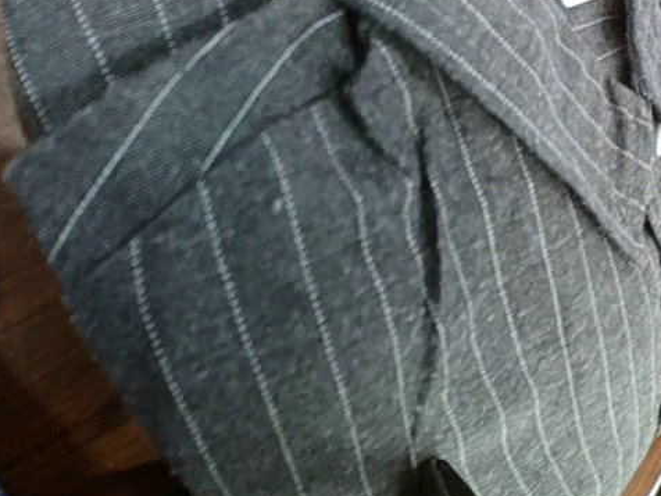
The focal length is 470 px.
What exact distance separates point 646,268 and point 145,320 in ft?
0.414

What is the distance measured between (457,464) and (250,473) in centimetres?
4.5

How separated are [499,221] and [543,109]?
0.026 m

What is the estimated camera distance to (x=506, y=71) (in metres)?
0.079

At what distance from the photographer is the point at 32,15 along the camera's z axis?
0.053 metres

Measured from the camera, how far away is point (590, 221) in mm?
98

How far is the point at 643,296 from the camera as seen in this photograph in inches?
4.38

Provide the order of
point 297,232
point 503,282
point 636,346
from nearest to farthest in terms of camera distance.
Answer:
point 297,232 < point 503,282 < point 636,346

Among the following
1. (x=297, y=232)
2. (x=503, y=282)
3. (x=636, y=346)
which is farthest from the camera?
(x=636, y=346)

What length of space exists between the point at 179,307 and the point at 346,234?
0.027 meters

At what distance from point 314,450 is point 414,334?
0.082 feet

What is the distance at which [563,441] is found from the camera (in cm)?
10.4

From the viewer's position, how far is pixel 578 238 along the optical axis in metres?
0.096

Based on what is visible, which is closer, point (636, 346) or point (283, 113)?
point (283, 113)

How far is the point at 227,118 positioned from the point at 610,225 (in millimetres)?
89

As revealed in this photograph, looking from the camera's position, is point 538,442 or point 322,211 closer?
point 322,211

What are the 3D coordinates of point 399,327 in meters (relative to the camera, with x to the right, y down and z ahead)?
(0.011, 0.013, 0.074)

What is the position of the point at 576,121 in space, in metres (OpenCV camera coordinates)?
(0.057, -0.029, 0.096)

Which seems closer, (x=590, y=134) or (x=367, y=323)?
(x=367, y=323)

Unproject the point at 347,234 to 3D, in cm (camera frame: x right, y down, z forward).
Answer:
(0.3, -0.2, 7.0)

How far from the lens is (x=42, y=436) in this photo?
0.248 feet

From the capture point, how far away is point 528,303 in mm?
91

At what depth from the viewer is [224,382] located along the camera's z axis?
0.061 metres
